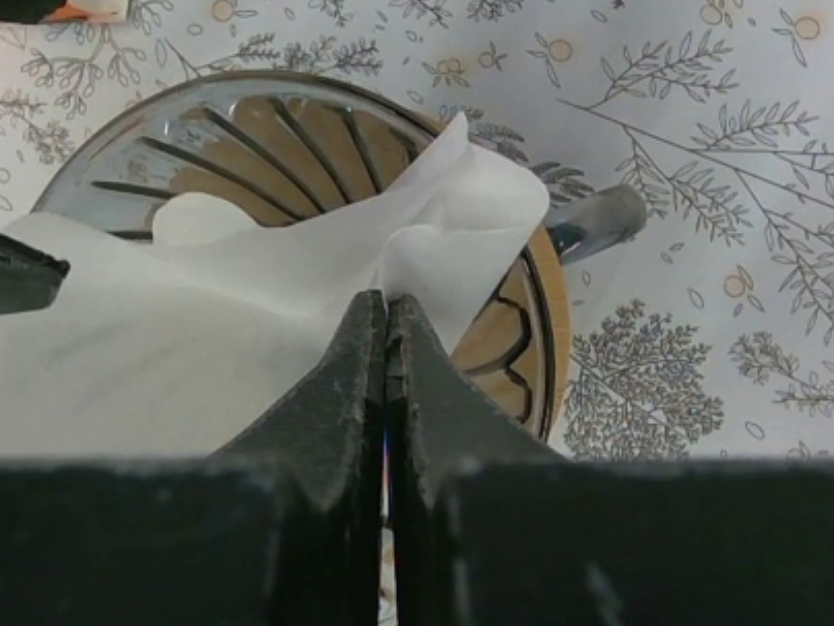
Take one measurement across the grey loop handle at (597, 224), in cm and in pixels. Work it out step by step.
True size: about 1.4 cm
Endpoints: (588, 197), (606, 246)
Size in pixels = sqrt((606 - 588)^2 + (246 - 197)^2) = 52 px
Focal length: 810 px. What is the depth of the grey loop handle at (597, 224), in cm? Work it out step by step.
Distance from the camera = focal length * true size / size in pixels = 810 * 1.4 / 52 = 21.8 cm
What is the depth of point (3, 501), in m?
0.033
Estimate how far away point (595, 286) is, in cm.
30.0
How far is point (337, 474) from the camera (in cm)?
7.2
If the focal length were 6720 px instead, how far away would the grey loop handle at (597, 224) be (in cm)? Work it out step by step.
Distance from the camera = focal length * true size / size in pixels = 6720 * 1.4 / 52 = 180.9 cm
